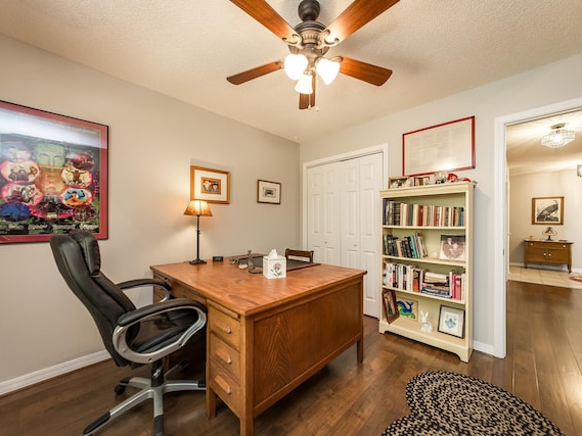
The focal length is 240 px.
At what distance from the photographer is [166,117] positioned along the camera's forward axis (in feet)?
7.98

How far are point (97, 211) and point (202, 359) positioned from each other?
152 cm

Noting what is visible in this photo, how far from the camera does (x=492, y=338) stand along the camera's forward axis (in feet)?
6.90

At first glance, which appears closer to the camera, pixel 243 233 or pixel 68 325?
pixel 68 325

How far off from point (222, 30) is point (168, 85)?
37.5 inches

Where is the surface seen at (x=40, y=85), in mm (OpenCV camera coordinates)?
(-1851, -985, 1828)

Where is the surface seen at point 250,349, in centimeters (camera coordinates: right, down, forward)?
(-19, 64, 117)

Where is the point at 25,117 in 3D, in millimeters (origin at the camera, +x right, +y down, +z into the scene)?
(-1893, -716, 1765)

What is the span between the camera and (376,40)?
164 cm

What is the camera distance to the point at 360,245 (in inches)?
121

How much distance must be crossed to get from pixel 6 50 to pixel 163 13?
1215mm

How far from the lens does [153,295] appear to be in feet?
7.20

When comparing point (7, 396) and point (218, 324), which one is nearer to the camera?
point (218, 324)

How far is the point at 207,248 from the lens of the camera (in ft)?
8.93

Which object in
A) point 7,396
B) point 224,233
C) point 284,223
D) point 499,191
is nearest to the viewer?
point 7,396

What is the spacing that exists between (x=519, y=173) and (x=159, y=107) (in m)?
7.89

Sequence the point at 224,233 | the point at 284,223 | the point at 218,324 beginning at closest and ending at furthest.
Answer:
the point at 218,324, the point at 224,233, the point at 284,223

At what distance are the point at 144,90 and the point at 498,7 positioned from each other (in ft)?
9.02

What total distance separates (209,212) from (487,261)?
2.67 metres

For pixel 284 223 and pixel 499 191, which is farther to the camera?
pixel 284 223

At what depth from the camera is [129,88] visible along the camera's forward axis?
2.22 m

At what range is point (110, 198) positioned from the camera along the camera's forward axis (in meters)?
2.12

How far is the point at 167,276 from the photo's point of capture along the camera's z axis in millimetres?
1908
